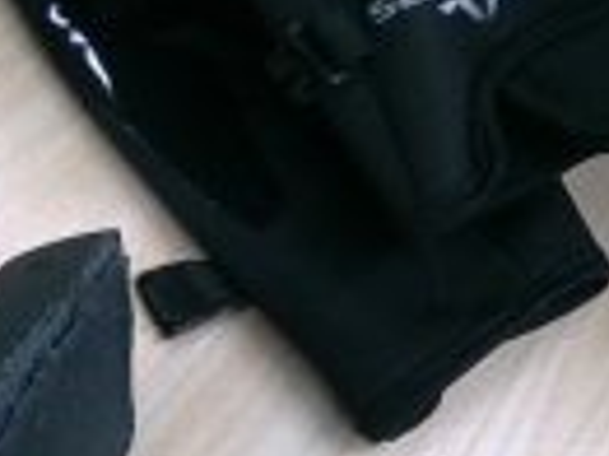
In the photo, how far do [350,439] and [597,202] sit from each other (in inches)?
4.09

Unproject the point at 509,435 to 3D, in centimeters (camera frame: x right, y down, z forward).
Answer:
(4.4, 4.4, 21.3)

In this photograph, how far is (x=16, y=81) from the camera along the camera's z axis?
21.1 centimetres

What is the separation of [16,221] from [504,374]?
0.107 meters

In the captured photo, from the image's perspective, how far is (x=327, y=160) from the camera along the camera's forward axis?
0.218 meters

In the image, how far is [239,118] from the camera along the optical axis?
0.711 feet

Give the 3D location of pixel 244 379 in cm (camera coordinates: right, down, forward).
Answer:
(-1.1, 2.9, 19.6)

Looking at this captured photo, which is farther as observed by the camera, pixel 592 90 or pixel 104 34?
pixel 104 34

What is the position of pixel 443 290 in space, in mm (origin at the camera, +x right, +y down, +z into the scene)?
(29, 13, 207)

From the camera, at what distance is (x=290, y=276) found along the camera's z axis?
0.198m

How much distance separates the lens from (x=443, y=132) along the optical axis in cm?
18.3

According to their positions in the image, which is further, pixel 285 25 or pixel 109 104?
pixel 109 104

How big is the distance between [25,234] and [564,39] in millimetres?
108

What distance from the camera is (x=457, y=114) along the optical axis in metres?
0.184

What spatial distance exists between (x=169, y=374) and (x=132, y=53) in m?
0.069

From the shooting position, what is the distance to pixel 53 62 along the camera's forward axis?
21.7 cm

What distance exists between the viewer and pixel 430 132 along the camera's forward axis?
0.599ft

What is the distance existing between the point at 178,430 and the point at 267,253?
1.50 inches

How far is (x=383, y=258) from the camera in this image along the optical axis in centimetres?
20.7

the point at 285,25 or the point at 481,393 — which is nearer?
the point at 285,25

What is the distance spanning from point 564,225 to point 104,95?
4.12 inches
